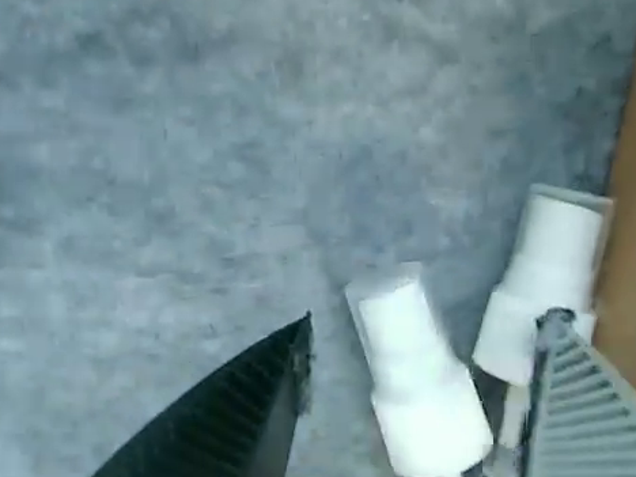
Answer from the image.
need distance the point at x=2, y=161 to the point at x=40, y=465
(1) 115 mm
(2) 69 mm
2
Distance of the point at x=265, y=171 relative to the point at x=120, y=367?
(1) 55 mm
(2) 82 mm
(3) 123 mm
(4) 37 mm
1
How far does the camera sit from the point at x=265, y=171?
(1) 624 mm
(2) 287 mm
(3) 132 mm
3
Say how far the point at x=439, y=74 is from the point at x=171, y=250.
(1) 69 mm
(2) 106 mm
1
what depth is the point at x=2, y=161 at
(1) 130 mm
(2) 84 mm
1
